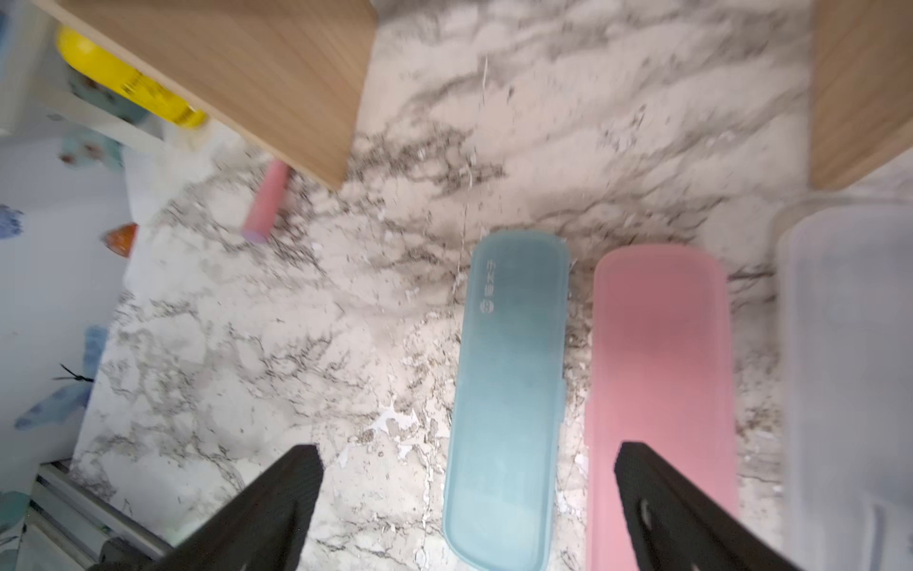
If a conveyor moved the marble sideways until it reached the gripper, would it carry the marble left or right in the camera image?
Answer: Left
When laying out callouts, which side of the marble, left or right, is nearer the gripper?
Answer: Left
